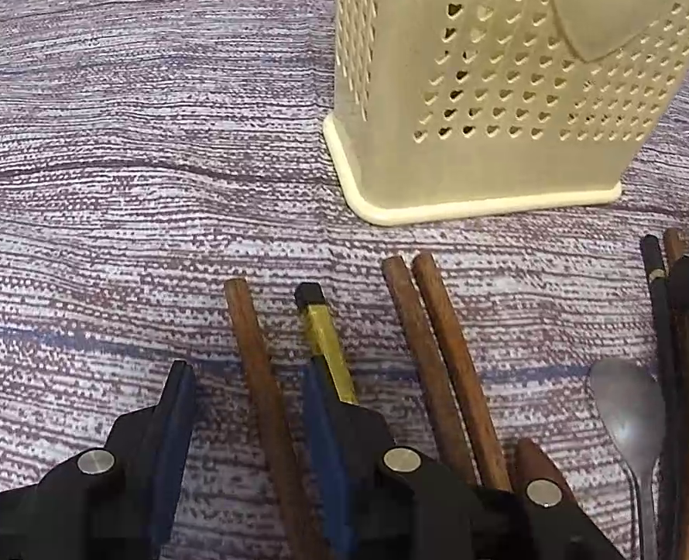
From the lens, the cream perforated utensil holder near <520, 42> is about 11.3 centimeters away.
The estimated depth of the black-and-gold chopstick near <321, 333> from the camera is 13.3 centimeters.
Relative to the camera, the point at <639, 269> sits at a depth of 17.1 centimeters.
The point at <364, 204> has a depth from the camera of 16.5 centimeters.
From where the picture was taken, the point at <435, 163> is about 15.0 centimeters away.
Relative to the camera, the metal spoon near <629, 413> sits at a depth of 13.6 centimeters.
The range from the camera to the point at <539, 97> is 13.3 centimeters.
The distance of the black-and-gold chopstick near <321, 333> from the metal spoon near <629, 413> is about 10.9 centimeters.
